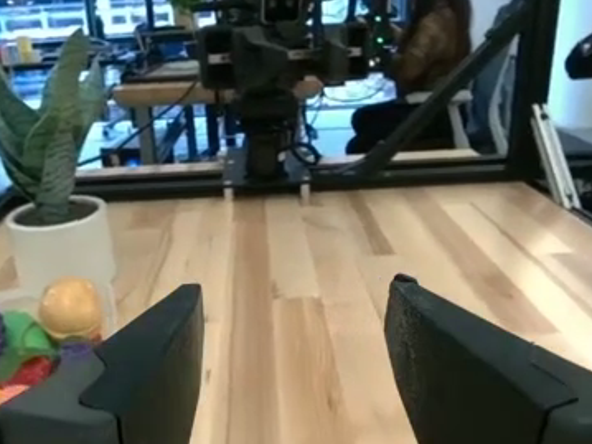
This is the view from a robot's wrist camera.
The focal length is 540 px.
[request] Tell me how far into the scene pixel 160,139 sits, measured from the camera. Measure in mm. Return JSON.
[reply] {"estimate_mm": 2548}
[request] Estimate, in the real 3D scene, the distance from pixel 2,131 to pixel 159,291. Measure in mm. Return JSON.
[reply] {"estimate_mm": 204}
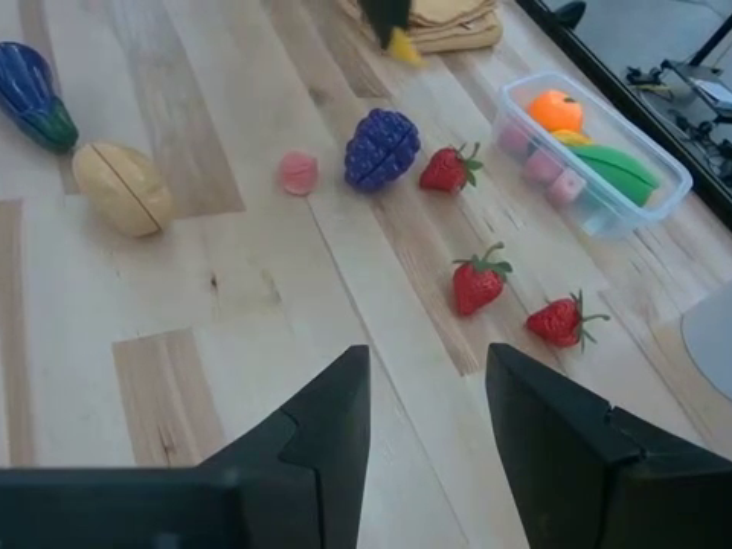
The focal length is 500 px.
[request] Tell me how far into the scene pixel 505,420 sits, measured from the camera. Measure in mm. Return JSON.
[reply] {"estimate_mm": 92}
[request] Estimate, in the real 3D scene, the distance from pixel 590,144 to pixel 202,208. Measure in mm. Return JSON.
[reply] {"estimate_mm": 351}
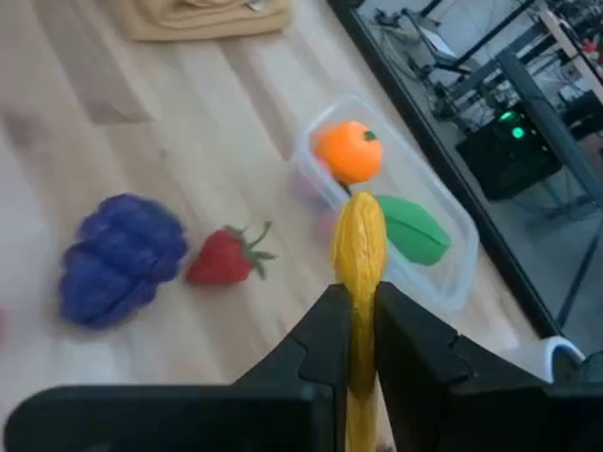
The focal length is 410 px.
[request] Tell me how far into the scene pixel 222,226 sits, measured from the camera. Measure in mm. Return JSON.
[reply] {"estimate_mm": 267}
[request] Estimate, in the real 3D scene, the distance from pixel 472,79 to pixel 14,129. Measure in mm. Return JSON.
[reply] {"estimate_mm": 3161}
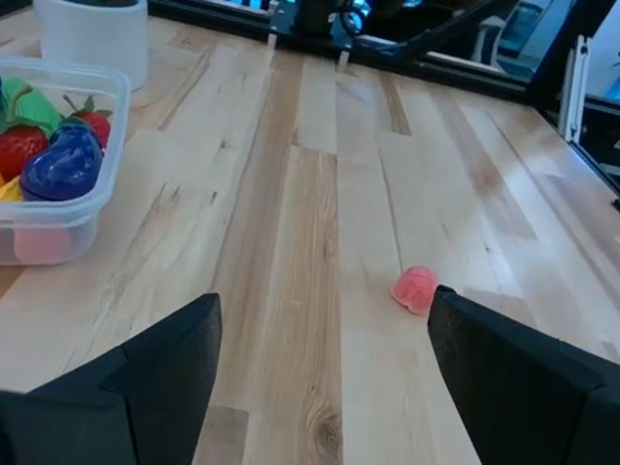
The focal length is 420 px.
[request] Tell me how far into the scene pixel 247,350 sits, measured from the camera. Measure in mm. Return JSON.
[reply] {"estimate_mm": 214}
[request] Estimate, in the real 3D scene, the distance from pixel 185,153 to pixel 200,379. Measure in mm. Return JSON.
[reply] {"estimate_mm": 281}
